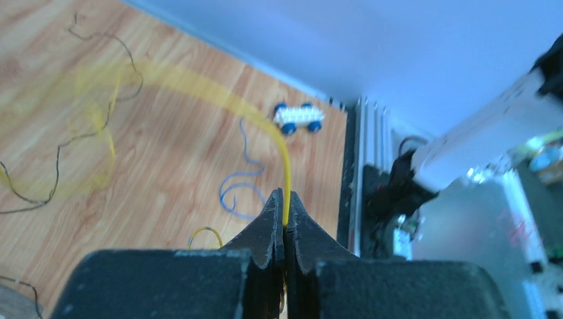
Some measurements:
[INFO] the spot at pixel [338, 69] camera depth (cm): 70.0
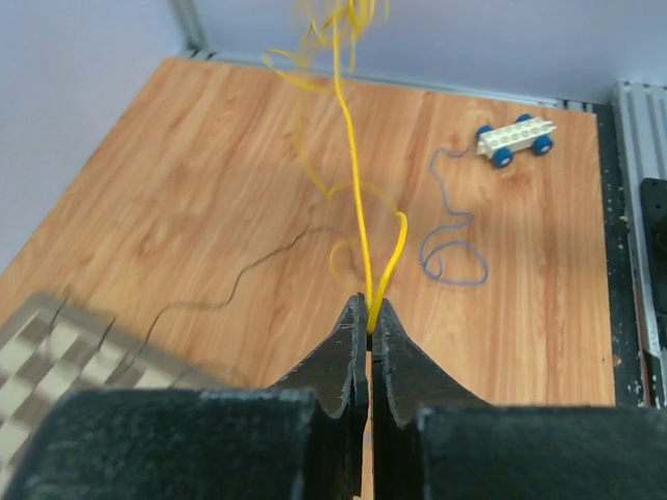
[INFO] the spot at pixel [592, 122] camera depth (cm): 63.7
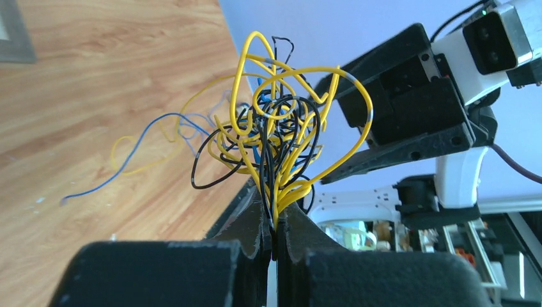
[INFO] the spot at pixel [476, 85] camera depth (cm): 21.9
